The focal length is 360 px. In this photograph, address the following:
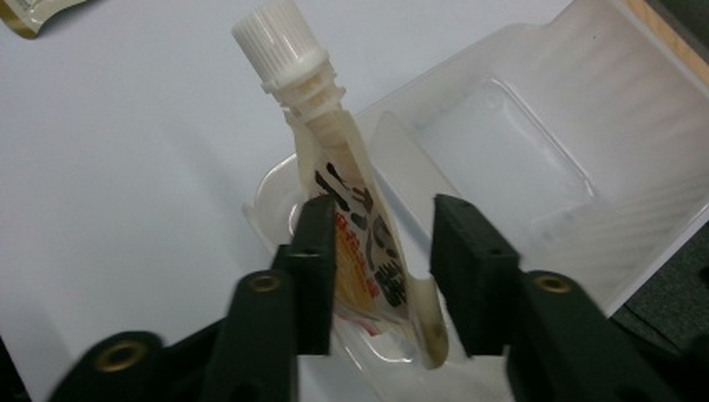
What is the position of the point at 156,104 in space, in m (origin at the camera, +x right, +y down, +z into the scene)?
(-0.135, -0.065, 0.247)

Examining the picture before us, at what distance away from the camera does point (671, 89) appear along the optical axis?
20.8 cm

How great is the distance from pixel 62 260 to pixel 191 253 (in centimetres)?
7.3

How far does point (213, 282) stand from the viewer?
22.1 centimetres

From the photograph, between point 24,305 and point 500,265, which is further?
point 24,305

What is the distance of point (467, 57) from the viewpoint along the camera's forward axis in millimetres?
239

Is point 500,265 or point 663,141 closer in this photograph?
point 500,265

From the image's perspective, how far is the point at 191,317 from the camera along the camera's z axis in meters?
0.214

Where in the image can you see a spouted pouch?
[351,218]

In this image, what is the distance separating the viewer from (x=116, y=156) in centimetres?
23.4

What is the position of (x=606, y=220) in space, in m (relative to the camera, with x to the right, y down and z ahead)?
(0.182, 0.014, 0.260)

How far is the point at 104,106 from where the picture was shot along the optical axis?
24.2 centimetres

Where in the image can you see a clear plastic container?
(535,168)

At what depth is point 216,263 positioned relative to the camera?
0.225 meters

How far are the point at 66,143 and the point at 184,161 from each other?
75 millimetres

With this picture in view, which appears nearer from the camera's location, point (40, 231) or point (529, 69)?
point (40, 231)

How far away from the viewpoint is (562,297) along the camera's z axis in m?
0.064

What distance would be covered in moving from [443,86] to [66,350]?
28.5 cm

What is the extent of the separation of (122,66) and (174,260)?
0.471ft
